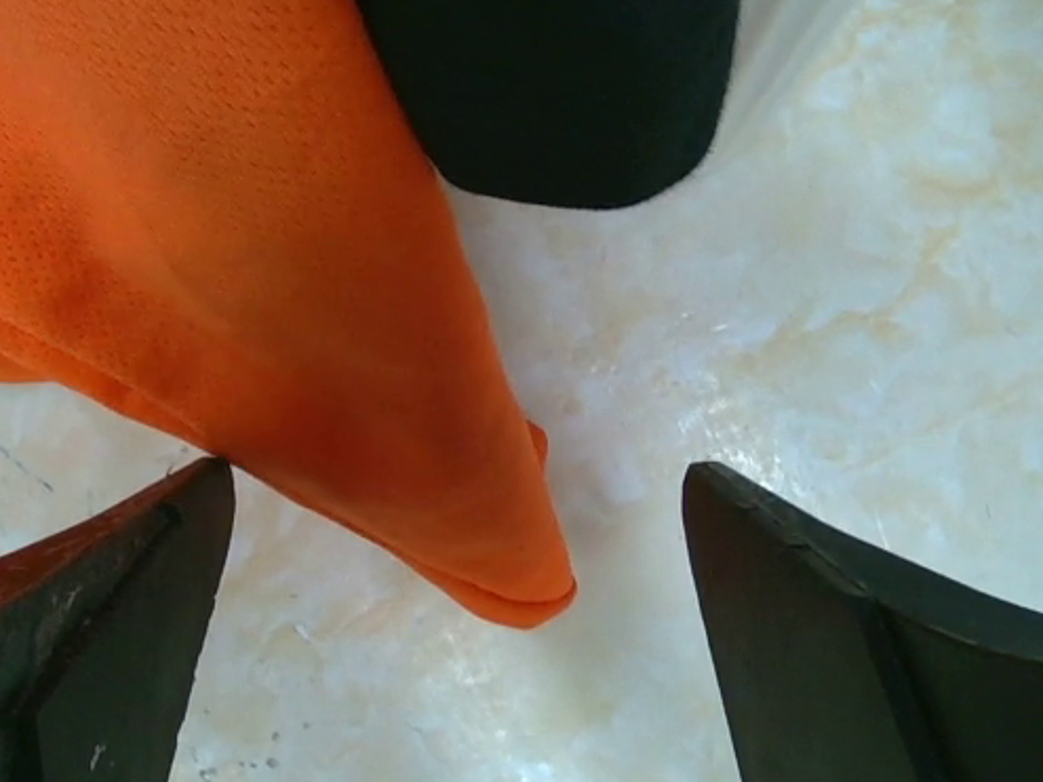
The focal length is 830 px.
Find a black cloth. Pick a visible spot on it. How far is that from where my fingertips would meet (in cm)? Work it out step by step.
Where the fingertips would meet: at (459, 484), depth ≈ 14.9 cm
Black cloth: at (534, 28), depth ≈ 7.1 cm
Ahead = object depth − fingertip depth = 7.1 − 14.9 = -7.8 cm
Right of the fingertips ≈ 0.8 cm
Down from the fingertips ≈ -5.0 cm
Straight-line distance = √(ahead² + right² + down²) = √((-7.8)² + 0.8² + (-5.0)²) = 9.3 cm
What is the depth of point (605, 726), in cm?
23.3
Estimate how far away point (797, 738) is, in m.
0.100
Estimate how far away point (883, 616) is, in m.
0.083
